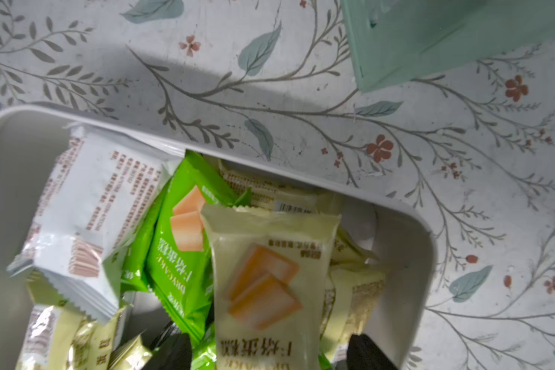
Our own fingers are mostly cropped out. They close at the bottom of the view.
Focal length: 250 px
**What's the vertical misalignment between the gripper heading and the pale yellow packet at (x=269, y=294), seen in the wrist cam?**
Up 1.7 centimeters

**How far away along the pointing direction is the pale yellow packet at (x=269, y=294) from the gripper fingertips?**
0.8 centimeters

